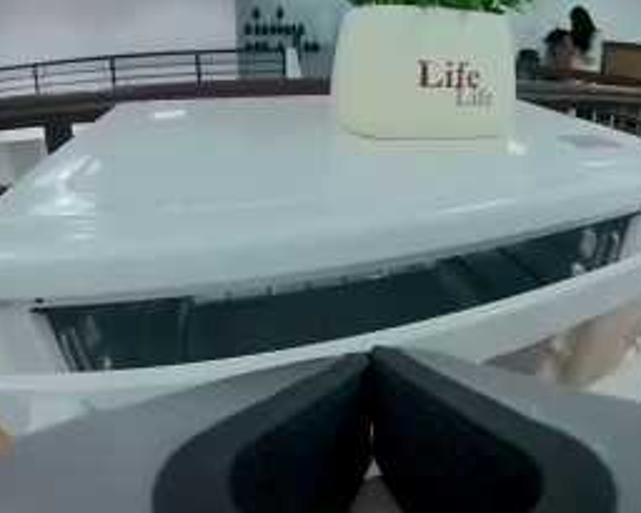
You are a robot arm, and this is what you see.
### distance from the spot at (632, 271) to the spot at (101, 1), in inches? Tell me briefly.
Just about 247.3 inches.

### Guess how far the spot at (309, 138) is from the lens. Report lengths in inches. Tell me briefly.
Roughly 8.4 inches.

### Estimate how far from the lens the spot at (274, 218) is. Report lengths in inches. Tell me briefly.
Roughly 5.1 inches.

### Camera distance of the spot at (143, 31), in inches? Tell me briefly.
Around 184.4 inches.

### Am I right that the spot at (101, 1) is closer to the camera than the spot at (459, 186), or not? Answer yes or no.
no

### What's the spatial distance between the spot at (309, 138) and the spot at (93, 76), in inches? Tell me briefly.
It's about 252.8 inches.

